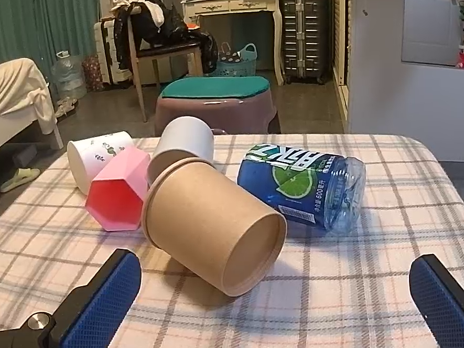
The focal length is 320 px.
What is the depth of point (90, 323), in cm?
7.0
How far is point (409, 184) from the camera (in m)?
0.358
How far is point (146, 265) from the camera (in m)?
0.267
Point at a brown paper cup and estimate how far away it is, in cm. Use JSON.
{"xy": [214, 228], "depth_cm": 21.6}
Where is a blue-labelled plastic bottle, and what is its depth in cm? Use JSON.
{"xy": [303, 186], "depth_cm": 27.7}
